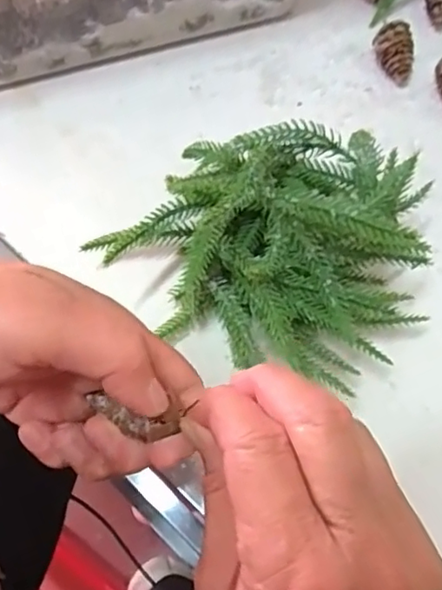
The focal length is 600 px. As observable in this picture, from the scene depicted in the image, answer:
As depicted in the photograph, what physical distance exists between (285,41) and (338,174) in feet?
0.47

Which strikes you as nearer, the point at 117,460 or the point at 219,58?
the point at 117,460

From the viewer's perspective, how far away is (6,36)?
35.8 cm

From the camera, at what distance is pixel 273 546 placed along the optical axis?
15.2cm

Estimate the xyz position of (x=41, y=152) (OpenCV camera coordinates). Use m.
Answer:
(-0.111, -0.087, 0.372)

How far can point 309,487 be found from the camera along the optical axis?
16.4 centimetres

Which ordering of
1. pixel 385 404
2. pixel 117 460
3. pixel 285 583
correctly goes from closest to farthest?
pixel 285 583
pixel 117 460
pixel 385 404

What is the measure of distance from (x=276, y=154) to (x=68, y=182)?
13.7cm

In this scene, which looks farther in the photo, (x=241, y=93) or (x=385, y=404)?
(x=241, y=93)

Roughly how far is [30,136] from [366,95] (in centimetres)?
21.2

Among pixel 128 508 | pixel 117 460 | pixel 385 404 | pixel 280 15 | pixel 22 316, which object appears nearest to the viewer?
pixel 22 316

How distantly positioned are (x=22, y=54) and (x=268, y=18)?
0.16m

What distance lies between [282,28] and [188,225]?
0.596ft

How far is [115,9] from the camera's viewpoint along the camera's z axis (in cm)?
36.3

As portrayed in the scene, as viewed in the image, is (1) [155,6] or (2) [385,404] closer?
(2) [385,404]

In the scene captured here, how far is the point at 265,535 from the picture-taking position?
0.15 m

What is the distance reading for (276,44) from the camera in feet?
1.36

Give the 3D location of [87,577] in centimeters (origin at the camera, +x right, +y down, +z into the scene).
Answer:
(-17.2, 36.3, 72.9)

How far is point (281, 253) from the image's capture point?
11.42 inches

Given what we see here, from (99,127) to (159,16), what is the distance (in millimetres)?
74

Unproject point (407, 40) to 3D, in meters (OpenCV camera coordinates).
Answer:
(0.113, -0.154, 0.397)

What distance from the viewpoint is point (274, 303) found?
30.2 centimetres

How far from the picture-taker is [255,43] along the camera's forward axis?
1.356ft
